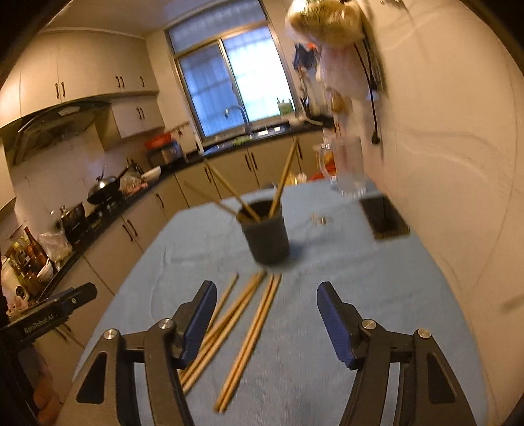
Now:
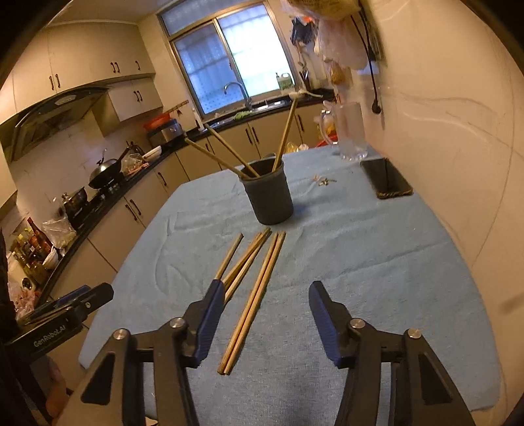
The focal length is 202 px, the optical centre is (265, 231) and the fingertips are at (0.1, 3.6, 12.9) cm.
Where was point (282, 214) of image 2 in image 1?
[278, 255]
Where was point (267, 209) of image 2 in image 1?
[263, 250]
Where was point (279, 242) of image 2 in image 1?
[275, 285]
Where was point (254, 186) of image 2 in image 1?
[252, 229]
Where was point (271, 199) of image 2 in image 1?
[268, 240]
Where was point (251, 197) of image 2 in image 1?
[248, 237]
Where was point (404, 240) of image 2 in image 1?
[400, 284]
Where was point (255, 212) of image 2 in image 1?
[251, 252]
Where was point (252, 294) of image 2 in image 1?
[247, 337]
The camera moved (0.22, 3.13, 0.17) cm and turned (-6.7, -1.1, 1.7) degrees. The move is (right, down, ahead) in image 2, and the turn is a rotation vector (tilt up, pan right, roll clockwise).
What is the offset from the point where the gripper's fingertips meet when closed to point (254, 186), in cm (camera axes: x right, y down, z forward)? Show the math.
Same point in image 1: (252, 229)
Lens distortion: small
With the camera's turn undone = (252, 229) rotated by (6.7, 1.1, -1.7) degrees = (255, 206)
Shift in y = 206 - 186 = 20 px
Pixels from centre = 206 - 231 = -25 px
Depth = (focal length × move down - pixels from centre × move ahead) / shift = (202 × 3.13 - (-25) × 0.17) / 20 = (632.26 - (-4.25)) / 20 = 636.51 / 20 = 31.8 cm
Right of the camera = (x - centre x) × depth / focal length = (254 - 265) × 31.8 / 202 = -1.7 cm
Down from the camera = (y - centre y) × depth / focal length = (186 - 231) × 31.8 / 202 = -7.1 cm
From the fingertips = (right, down, depth) - fingertips = (-1.7, -7.1, 31.8) - (0.1, 3.6, 12.9) = (-1.8, -10.7, 18.9) cm
If I closed now, would that point be between the fingertips? no
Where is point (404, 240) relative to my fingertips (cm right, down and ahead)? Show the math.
Same point in image 1: (400, 284)
Lens distortion: too large to triangulate
Depth by eye ≈ 24.7 cm
Right of the camera ≈ 20.6 cm
Down from the camera ≈ 1.3 cm
From the fingertips = (right, down, depth) - fingertips = (20.6, 1.3, 24.7) - (0.1, 3.6, 12.9) = (20.5, -2.3, 11.8) cm
If I closed now, would that point be between the fingertips? no
